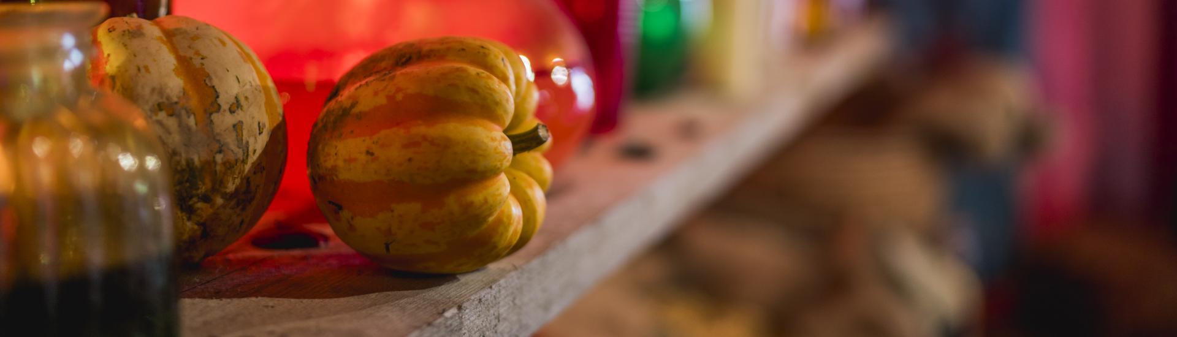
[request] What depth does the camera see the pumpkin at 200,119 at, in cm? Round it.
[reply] 51 cm
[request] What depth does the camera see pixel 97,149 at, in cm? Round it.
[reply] 42 cm
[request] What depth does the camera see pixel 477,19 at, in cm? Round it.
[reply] 66 cm
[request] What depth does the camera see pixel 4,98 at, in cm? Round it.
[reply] 41 cm
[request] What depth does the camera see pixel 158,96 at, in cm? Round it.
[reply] 50 cm
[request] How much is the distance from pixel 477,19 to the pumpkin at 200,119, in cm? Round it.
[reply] 18 cm
